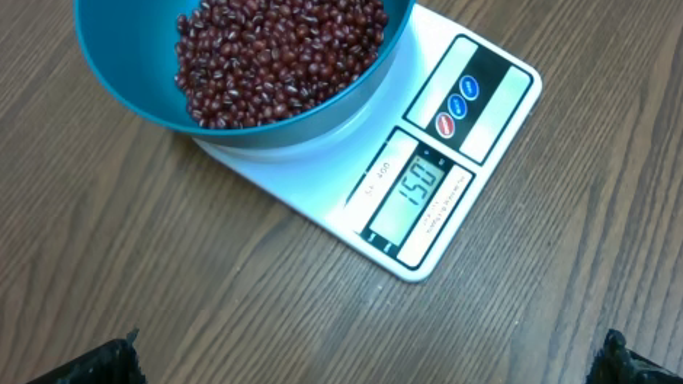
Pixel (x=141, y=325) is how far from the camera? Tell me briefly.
From the viewpoint of this photo, pixel (x=141, y=325) is 294 mm away.
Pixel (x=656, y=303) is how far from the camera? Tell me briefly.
From the viewpoint of this photo, pixel (x=656, y=303) is 250 mm away.
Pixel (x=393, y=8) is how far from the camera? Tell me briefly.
From the viewpoint of this photo, pixel (x=393, y=8) is 260 mm away.
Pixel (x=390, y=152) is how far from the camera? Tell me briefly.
From the viewpoint of this photo, pixel (x=390, y=152) is 278 mm away.
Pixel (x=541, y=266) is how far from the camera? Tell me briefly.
From the viewpoint of this photo, pixel (x=541, y=266) is 265 mm away.
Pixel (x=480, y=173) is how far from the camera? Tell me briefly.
From the viewpoint of this photo, pixel (x=480, y=173) is 272 mm away.
